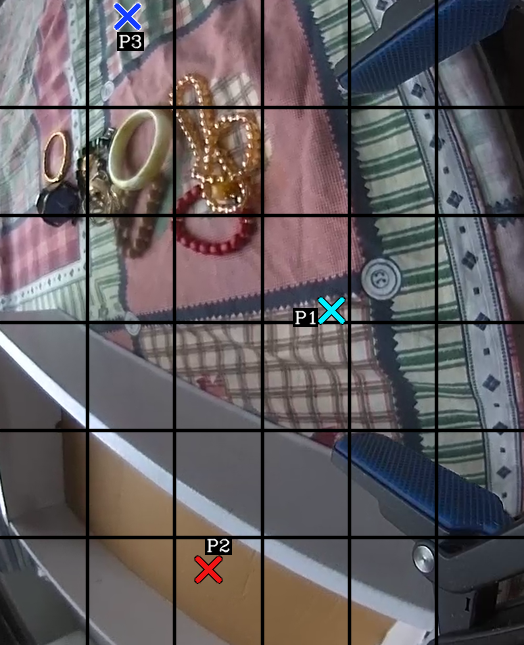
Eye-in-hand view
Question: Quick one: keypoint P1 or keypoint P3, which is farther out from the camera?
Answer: Keypoint P3.

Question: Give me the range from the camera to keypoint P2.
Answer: About 0.347 meters.

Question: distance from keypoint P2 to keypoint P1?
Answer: About 0.290 meters.

